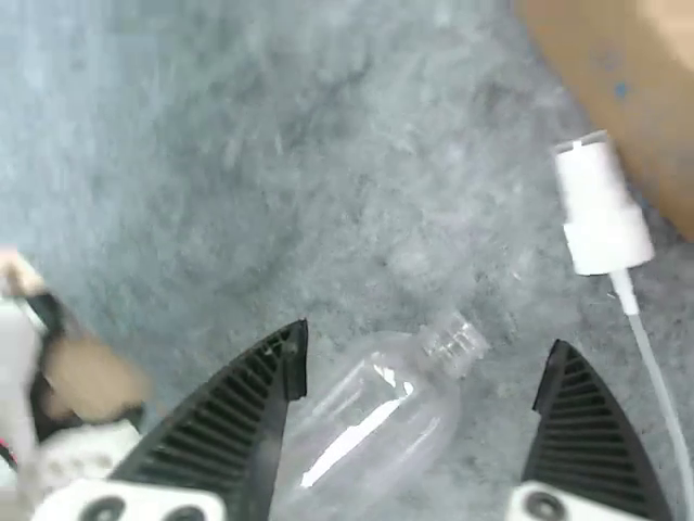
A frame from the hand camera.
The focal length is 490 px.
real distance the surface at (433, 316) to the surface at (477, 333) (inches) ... 0.7
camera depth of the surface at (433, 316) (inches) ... 6.9
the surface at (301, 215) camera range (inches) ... 6.9
